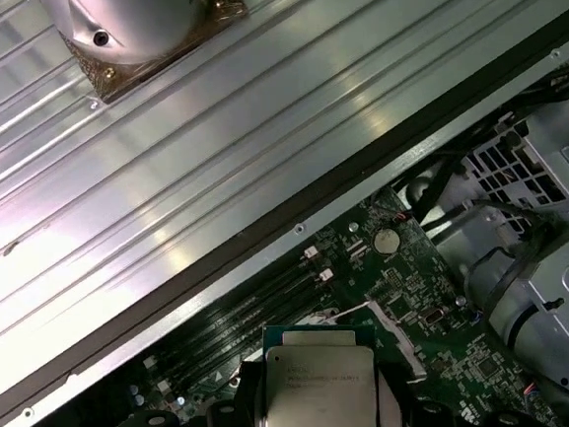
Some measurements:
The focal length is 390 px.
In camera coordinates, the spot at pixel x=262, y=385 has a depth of 138mm.
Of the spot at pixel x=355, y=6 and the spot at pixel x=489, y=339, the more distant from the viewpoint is the spot at pixel x=355, y=6.
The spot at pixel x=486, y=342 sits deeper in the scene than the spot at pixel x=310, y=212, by 131mm.
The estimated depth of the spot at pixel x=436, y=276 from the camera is 305mm.
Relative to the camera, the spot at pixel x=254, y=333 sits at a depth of 307mm.
